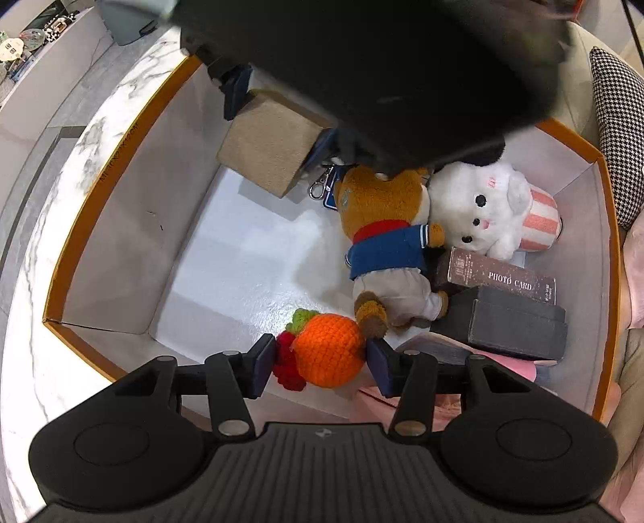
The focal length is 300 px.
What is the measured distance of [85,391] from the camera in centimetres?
19.6

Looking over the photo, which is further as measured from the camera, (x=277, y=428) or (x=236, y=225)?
(x=236, y=225)

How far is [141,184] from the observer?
16.8 cm

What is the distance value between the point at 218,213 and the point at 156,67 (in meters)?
0.278

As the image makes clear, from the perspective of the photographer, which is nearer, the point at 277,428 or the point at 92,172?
the point at 277,428

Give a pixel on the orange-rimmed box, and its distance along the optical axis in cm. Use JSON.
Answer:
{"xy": [149, 142], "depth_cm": 15.9}

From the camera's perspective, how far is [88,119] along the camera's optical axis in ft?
2.736

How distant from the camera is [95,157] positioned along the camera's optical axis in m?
0.260

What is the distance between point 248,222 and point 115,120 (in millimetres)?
249

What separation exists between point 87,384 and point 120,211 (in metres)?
0.176

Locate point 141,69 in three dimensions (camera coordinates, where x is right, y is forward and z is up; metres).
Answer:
(-0.264, 0.300, 0.286)

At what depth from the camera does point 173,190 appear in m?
0.204

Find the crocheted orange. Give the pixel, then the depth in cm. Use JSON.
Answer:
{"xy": [328, 350], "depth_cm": 12.8}

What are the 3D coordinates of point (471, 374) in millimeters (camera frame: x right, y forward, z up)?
(47, 80, -34)

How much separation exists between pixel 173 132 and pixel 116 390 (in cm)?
17.8

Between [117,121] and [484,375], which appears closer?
[484,375]

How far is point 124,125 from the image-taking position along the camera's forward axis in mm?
270

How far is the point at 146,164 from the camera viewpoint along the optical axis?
0.542ft

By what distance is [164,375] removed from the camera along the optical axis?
3.04 inches
